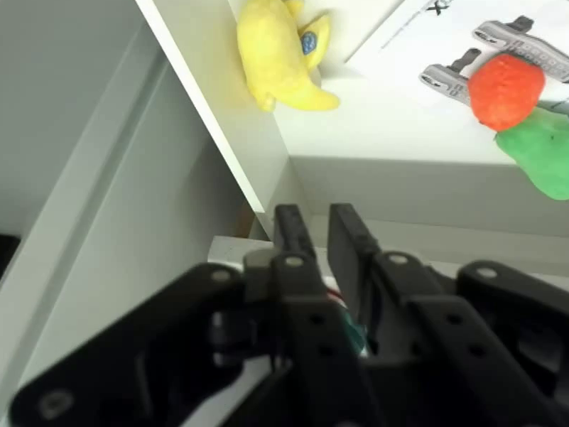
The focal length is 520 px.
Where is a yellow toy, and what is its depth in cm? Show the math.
Location: (273, 54)
Opposite edges: (241, 57), (326, 47)
Apparent size = √((326 - 241)² + (57 - 47)²) = 86 px
True size ≈ 6.8 cm
Distance from the camera = focal length × true size / apparent size = 520 × 6.8 / 86 = 41.1 cm
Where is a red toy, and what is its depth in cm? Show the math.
Location: (507, 91)
Opposite edges: (487, 127), (517, 58)
Apparent size = √((517 - 487)² + (127 - 58)²) = 75 px
True size ≈ 5.2 cm
Distance from the camera = focal length × true size / apparent size = 520 × 5.2 / 75 = 36.1 cm
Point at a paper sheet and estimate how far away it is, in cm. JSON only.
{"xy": [440, 8], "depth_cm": 36.6}
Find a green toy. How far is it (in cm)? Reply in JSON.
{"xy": [557, 149], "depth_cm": 37.5}
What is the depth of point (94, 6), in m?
0.58
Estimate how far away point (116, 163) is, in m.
0.48
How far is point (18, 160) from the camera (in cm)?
46.3
